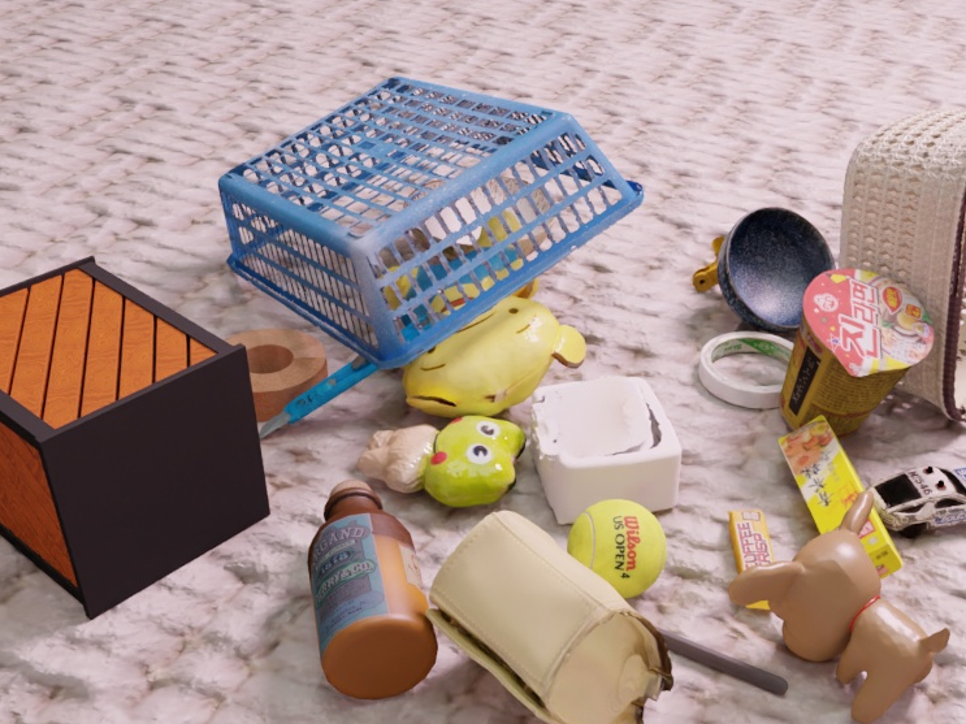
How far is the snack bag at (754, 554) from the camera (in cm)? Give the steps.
Endpoints: (744, 510), (764, 611)
Physical size ≈ 7.1 cm
Size in pixels = √((764 − 744)² + (611 − 510)²) = 103 px
Focal length ≈ 1190 px
Depth = focal length × physical size / size in pixels = 1190 × 7.1 / 103 = 82.0 cm
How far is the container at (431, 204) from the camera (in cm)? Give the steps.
Endpoints: (272, 298), (554, 110)
Physical size ≈ 28.5 cm
Size in pixels = √((554 − 272)² + (298 − 110)²) = 339 px
Depth = focal length × physical size / size in pixels = 1190 × 28.5 / 339 = 100.0 cm
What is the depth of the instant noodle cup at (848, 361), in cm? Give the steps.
Endpoints: (846, 268), (846, 434)
Physical size ≈ 12.7 cm
Size in pixels = 434 − 268 = 166 px
Depth = focal length × physical size / size in pixels = 1190 × 12.7 / 166 = 91.0 cm
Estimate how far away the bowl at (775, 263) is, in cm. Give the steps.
Endpoints: (802, 216), (741, 318)
Physical size ≈ 10.7 cm
Size in pixels = √((802 − 741)² + (318 − 216)²) = 119 px
Depth = focal length × physical size / size in pixels = 1190 × 10.7 / 119 = 107.0 cm
